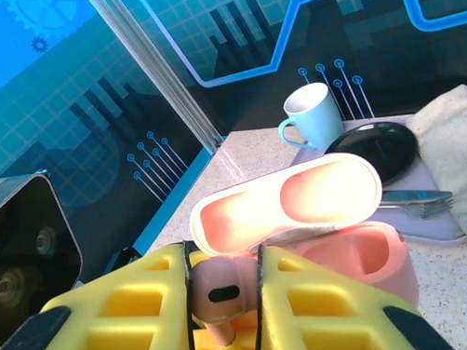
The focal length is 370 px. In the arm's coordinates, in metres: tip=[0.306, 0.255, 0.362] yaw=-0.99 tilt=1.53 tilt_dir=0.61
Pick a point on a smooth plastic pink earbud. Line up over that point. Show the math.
Smooth plastic pink earbud: at (223, 289)
Where the gripper would land: (225, 268)
Offset right in the image ≈ 0.001 m
Offset up in the image ≈ -0.011 m
Image right, in the arm's axes = (cos(yaw), sin(yaw)) = (cos(-0.99), sin(-0.99)) = (0.549, -0.836)
Image up, in the arm's axes = (-sin(yaw), cos(yaw)) = (0.836, 0.549)
Move = offset right × image right + offset up × image up = 0.001 × (0.549, -0.836) + (-0.011) × (0.836, 0.549) = (-0.009, -0.007) m
Target = tip + move = (0.306, 0.255) + (-0.009, -0.007) = (0.297, 0.248) m
Length of the move = √((-0.009)² + (-0.007)²) = 0.011 m
Lined up already (within 0.02 m)? 0.011 < 0.02, so yes
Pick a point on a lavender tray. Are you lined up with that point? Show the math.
Lavender tray: at (440, 231)
Where the gripper would land: (225, 268)
Offset right in the image ≈ 0.095 m
Offset up in the image ≈ 0.257 m
Image right, in the arm's axes = (cos(yaw), sin(yaw)) = (cos(-0.99), sin(-0.99)) = (0.549, -0.836)
Image up, in the arm's axes = (-sin(yaw), cos(yaw)) = (0.836, 0.549)
Move = offset right × image right + offset up × image up = 0.095 × (0.549, -0.836) + 0.257 × (0.836, 0.549) = (0.267, 0.062) m
Target = tip + move = (0.306, 0.255) + (0.267, 0.062) = (0.573, 0.317) m
Length of the move = √(0.267² + 0.062²) = 0.274 m
Lined up (within 0.02 m)? 0.274 ≥ 0.02, so no
